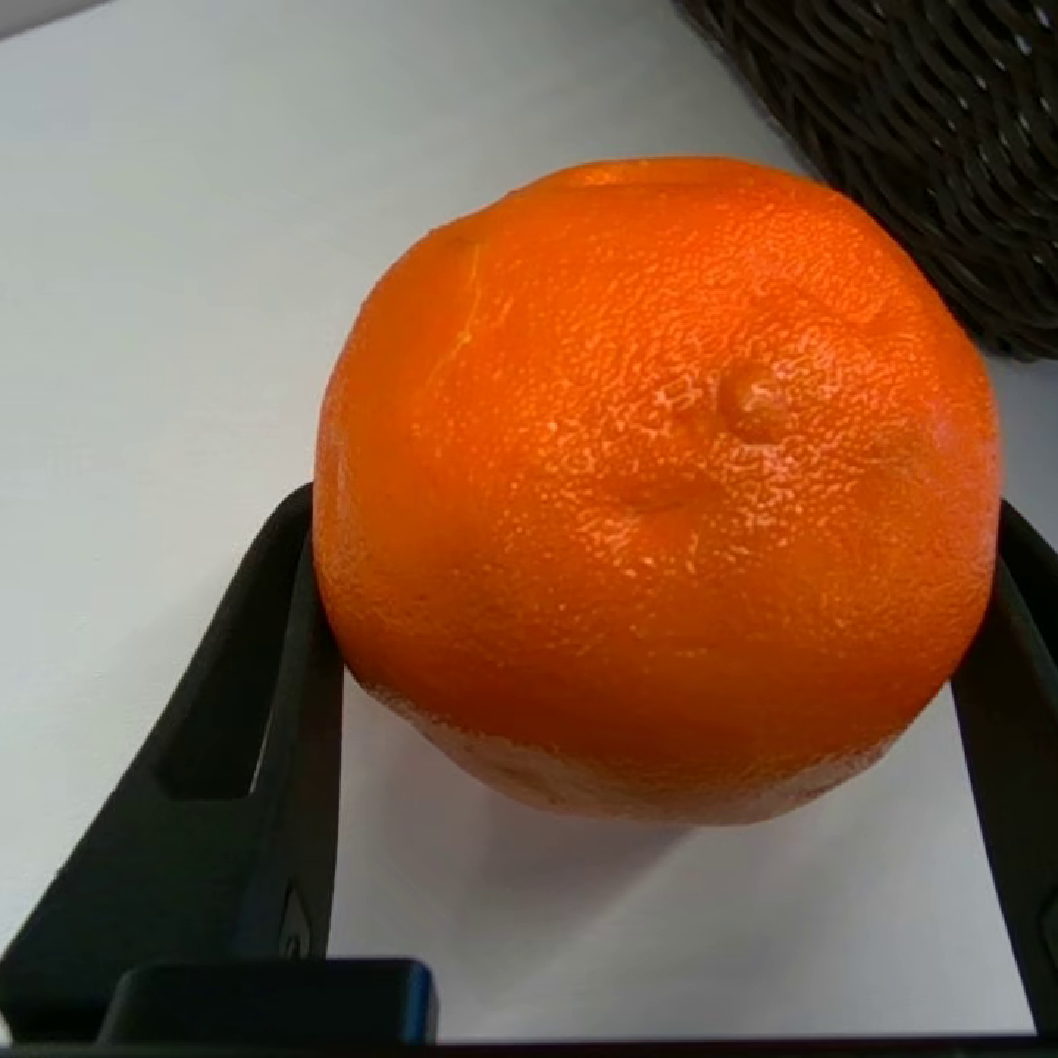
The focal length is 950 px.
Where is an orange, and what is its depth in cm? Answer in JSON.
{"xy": [656, 490], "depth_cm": 7.5}
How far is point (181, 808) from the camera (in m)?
0.08
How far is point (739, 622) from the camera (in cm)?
7.6
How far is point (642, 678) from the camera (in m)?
0.08
